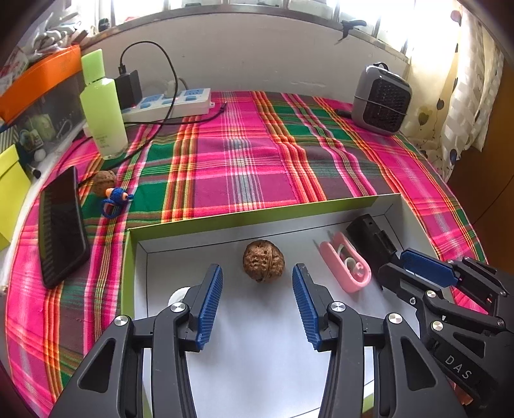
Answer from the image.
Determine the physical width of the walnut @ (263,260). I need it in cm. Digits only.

2.7

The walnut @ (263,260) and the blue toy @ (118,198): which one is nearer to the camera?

walnut

